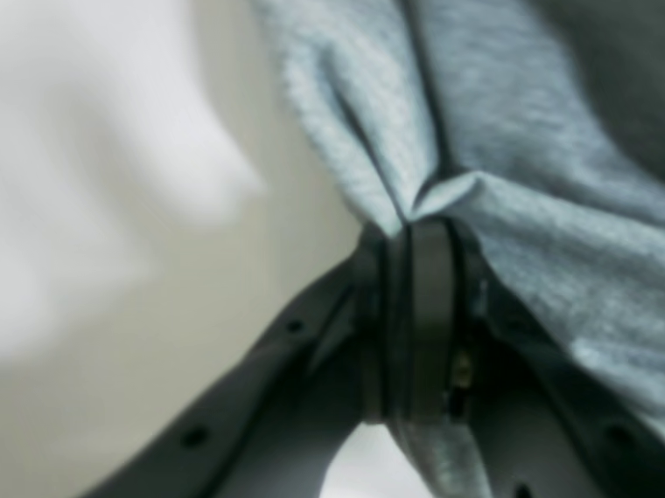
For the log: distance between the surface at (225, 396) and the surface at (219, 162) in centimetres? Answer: 10.6 centimetres
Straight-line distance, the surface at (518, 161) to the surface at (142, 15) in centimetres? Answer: 13.9 centimetres
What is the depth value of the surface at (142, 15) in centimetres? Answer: 18.0 centimetres
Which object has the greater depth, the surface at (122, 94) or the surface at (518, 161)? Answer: The surface at (122, 94)
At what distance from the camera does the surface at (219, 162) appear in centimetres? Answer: 16.4 centimetres
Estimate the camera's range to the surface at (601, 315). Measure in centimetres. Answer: 11.0 centimetres
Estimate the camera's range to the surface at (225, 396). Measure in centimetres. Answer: 7.2 centimetres
